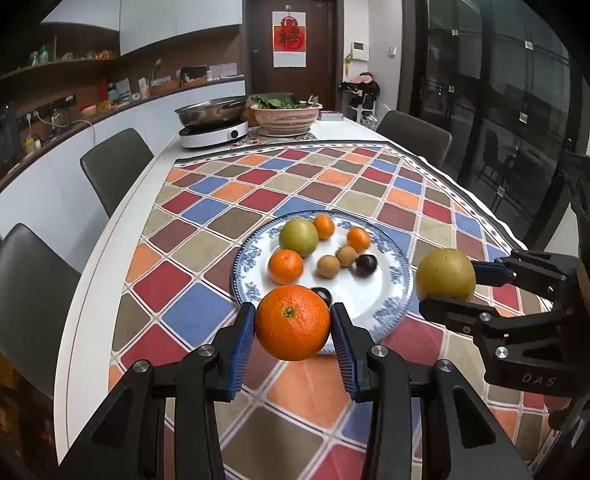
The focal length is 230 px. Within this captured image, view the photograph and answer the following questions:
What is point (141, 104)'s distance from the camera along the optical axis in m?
1.208

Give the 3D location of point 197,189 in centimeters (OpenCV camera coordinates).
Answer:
(-20.3, -13.1, 44.1)

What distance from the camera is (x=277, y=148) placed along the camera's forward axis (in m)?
0.603

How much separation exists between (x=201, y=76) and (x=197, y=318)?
2044 millimetres

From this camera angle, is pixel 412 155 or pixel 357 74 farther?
pixel 357 74

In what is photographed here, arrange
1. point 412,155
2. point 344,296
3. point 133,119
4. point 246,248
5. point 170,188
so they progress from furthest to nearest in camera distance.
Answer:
point 133,119, point 412,155, point 170,188, point 246,248, point 344,296

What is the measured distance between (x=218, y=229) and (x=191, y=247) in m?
0.054

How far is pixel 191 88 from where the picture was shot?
1.317 meters

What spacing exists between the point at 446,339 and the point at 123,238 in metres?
0.516

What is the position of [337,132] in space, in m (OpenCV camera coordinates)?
(0.170, -0.453, 0.771)

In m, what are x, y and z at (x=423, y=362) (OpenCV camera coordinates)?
(0.134, 0.114, 0.184)

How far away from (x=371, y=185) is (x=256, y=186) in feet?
0.778

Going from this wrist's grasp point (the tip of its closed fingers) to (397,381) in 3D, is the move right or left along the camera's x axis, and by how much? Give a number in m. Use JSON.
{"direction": "right", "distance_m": 0.034}

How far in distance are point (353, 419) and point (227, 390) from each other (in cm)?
15.5

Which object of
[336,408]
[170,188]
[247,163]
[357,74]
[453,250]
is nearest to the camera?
[453,250]

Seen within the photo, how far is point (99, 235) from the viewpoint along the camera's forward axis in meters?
0.832

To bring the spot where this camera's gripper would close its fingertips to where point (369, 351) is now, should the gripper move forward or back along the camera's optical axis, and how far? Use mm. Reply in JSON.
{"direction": "back", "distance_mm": 56}

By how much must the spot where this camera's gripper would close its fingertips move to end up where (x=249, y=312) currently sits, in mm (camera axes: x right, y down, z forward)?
(-21, -5, -24)

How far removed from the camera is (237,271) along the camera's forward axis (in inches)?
10.29

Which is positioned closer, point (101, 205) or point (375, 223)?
point (375, 223)

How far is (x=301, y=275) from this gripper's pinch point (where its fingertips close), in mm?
138

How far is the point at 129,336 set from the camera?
0.203 meters

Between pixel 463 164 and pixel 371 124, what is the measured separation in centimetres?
95.5

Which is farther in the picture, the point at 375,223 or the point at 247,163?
the point at 247,163

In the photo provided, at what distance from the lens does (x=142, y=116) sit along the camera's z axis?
1.269 meters

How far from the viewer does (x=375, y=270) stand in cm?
26.0

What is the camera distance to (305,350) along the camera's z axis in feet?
0.318
